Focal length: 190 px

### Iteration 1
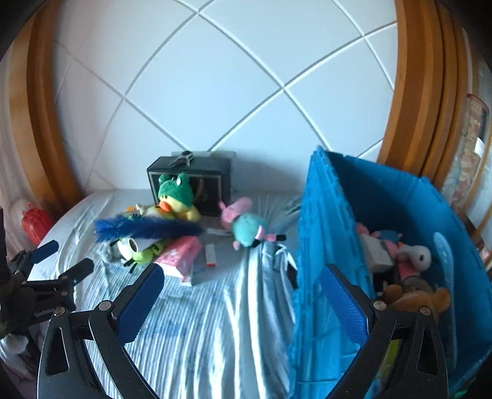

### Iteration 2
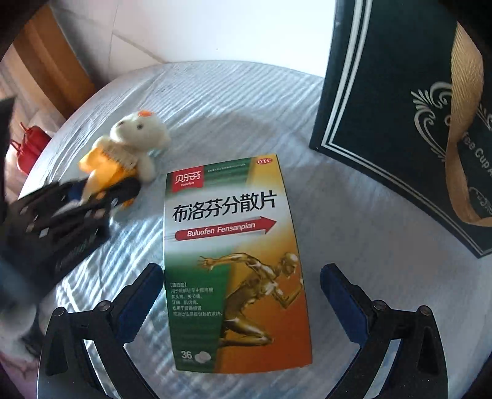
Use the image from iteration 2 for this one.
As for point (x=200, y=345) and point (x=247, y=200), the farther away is point (x=247, y=200).
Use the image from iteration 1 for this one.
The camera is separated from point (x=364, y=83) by 47.1 cm.
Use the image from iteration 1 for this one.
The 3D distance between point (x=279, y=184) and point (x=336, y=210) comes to 53.4 cm.
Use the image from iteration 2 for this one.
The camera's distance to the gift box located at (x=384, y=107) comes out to 6.9 cm.
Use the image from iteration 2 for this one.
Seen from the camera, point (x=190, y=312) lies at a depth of 8.8 cm.
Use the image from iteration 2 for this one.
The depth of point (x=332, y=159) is 14.0 cm.
